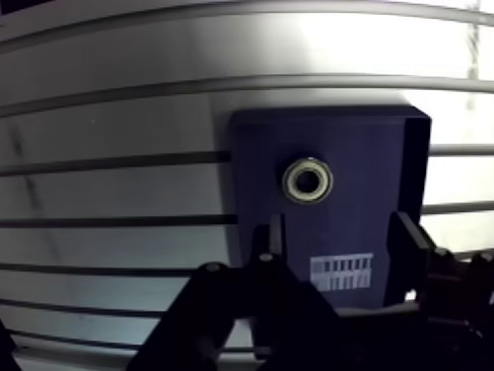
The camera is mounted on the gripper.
The shallow dark tray is how far from the camera? Spell it out. -> Twenty-five centimetres
The white barcode label is how far from the camera? Spell it out. -> Twenty-nine centimetres
real length of the white barcode label? Spell it out. -> Five centimetres
